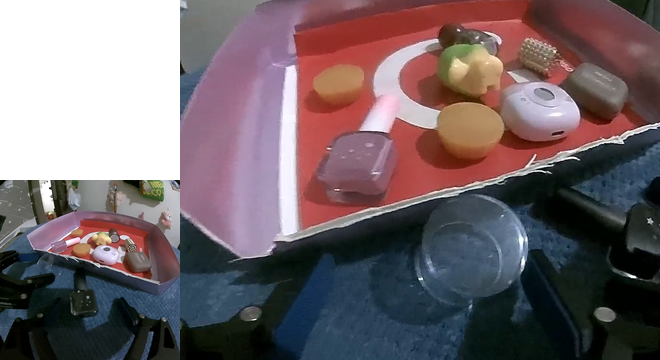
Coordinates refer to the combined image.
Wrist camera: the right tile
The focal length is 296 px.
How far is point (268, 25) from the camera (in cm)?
22.4
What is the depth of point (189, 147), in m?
0.098
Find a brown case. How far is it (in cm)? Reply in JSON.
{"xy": [595, 90], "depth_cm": 18.4}
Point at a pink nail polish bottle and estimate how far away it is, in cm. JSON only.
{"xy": [359, 166], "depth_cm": 13.8}
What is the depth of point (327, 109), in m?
0.203
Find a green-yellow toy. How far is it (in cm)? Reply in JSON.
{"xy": [469, 68], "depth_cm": 18.5}
